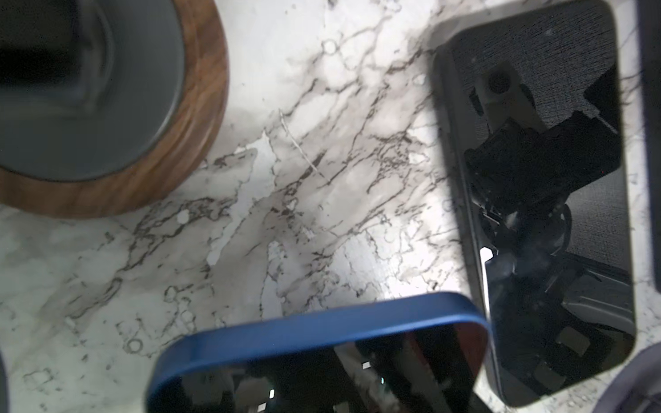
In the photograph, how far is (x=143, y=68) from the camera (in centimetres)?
9.0

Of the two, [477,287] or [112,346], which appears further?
[477,287]

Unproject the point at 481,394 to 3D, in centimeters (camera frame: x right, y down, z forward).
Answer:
(6.5, 7.6, 12.6)

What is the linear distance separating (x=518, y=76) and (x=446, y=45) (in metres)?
0.028

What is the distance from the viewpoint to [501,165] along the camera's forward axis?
0.367ft

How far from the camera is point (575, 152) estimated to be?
0.385 feet

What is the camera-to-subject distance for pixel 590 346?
0.418 ft

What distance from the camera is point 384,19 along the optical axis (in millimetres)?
104

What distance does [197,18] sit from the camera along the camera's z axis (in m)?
0.090

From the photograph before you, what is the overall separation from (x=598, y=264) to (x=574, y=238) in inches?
0.65

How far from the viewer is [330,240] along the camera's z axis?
0.108 meters

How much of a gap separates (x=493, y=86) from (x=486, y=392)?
0.117 m

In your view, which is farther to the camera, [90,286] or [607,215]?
[607,215]

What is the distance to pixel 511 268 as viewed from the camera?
117mm

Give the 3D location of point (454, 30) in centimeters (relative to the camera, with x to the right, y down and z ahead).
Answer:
(4.4, -5.8, 10.9)

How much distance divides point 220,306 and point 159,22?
8.5 cm

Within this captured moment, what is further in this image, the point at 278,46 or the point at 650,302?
the point at 650,302
